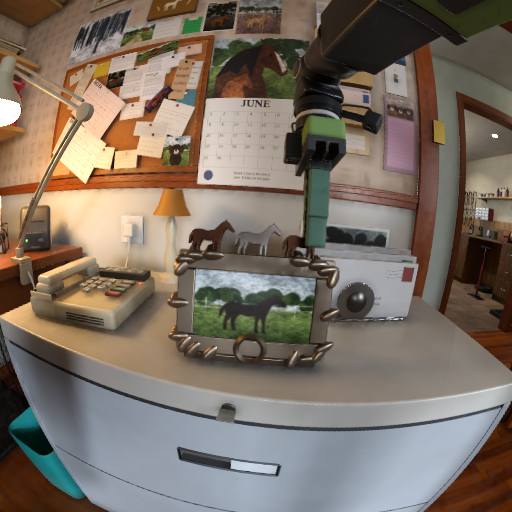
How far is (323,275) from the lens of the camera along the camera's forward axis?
317 millimetres

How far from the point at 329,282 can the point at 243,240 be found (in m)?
0.120

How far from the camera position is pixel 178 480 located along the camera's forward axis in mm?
323

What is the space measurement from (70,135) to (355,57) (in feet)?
1.725

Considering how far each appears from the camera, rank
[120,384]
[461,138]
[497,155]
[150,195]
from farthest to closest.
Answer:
[497,155]
[461,138]
[150,195]
[120,384]

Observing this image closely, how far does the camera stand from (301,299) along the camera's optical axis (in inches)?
12.70

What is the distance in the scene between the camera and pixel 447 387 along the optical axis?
257 millimetres

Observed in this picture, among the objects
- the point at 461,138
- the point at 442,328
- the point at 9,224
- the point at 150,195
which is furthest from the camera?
the point at 461,138

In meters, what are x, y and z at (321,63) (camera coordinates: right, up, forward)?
(0.081, 0.239, 0.254)

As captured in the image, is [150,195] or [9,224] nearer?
[150,195]

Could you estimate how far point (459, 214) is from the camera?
1599 mm

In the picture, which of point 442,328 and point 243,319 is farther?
point 442,328

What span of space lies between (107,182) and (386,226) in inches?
33.27

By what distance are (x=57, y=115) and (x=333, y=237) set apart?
1.055 m

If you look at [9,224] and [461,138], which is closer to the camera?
[9,224]

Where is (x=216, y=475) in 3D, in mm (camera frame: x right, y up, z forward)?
(-63, -347, 305)

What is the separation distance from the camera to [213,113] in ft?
2.090

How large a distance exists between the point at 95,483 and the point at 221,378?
1.895 feet

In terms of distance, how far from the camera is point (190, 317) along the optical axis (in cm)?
32.4

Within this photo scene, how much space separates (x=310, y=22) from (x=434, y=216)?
0.696 metres

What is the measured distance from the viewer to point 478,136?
8.596ft

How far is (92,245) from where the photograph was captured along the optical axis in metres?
0.770

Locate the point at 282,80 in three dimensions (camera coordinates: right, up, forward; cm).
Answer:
(7.3, 48.4, 60.3)
